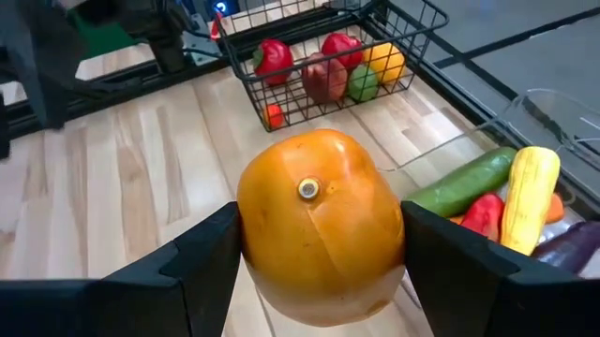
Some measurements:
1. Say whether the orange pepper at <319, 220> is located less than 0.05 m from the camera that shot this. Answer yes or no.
No.
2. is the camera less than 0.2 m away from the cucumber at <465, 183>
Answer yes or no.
No.
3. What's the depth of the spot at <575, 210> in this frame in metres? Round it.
0.34 m.
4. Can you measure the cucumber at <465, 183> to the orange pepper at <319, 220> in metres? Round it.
0.30 m.
